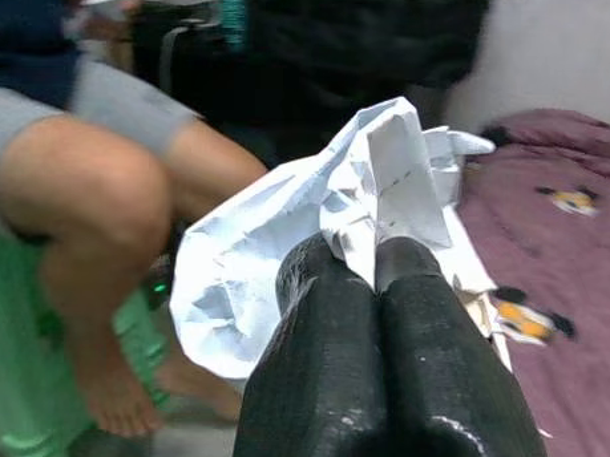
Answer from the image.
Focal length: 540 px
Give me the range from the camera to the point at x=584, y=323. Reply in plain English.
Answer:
About 28.4 inches.
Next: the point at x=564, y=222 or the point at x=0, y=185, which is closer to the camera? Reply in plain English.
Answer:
the point at x=0, y=185
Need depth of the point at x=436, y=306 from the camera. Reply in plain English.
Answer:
Roughly 2.7 inches.
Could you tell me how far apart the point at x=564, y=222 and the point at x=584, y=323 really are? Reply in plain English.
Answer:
It's about 11.7 inches.
